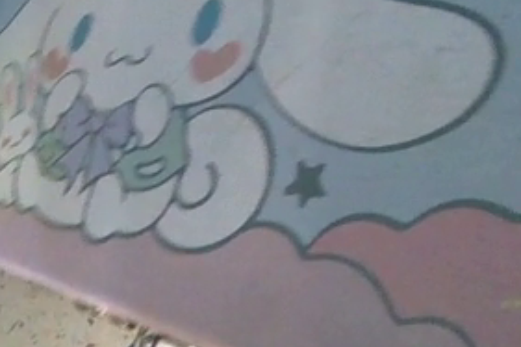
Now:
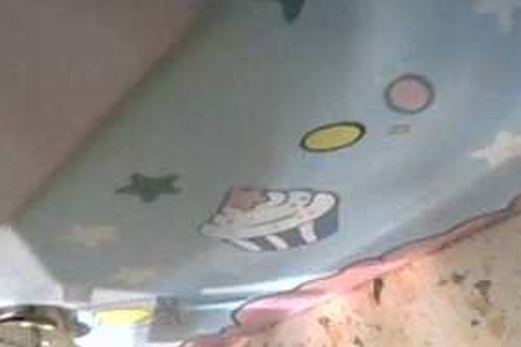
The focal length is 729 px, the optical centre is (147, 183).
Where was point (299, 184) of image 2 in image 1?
moved
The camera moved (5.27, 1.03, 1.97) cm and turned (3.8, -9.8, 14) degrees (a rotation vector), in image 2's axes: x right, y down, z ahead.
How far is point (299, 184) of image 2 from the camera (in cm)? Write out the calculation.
Match in image 1: it moved, so can't triangulate
Depth ≈ 7.9 cm
